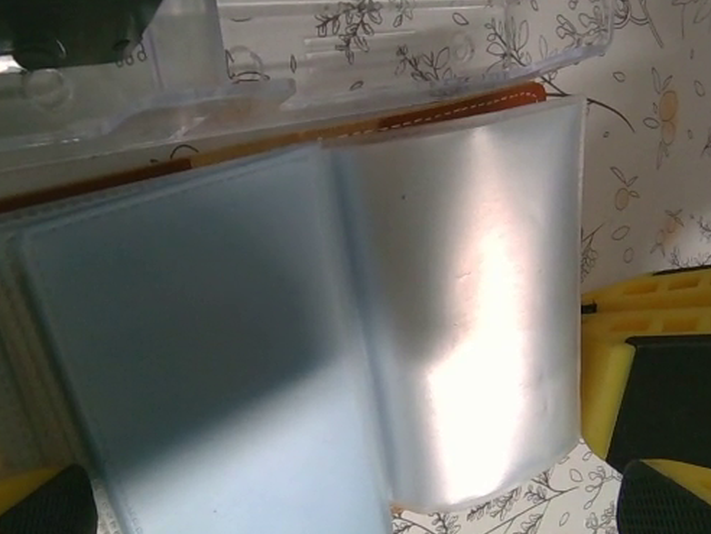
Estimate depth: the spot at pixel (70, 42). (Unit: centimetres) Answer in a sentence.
Seen from the camera, the spot at pixel (70, 42) lies at a depth of 8.6 centimetres.
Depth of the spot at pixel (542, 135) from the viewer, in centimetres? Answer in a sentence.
From the lens, the spot at pixel (542, 135) is about 11.5 centimetres away.
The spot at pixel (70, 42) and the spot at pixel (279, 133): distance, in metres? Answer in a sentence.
In the real scene, the spot at pixel (70, 42) and the spot at pixel (279, 133) are separated by 0.045 metres, point to point.
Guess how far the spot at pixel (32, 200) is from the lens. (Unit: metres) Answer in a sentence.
The spot at pixel (32, 200) sits 0.095 metres from the camera.
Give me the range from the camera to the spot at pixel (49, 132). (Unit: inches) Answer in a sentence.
The spot at pixel (49, 132) is at a depth of 3.7 inches.
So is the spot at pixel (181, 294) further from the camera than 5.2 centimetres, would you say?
Yes
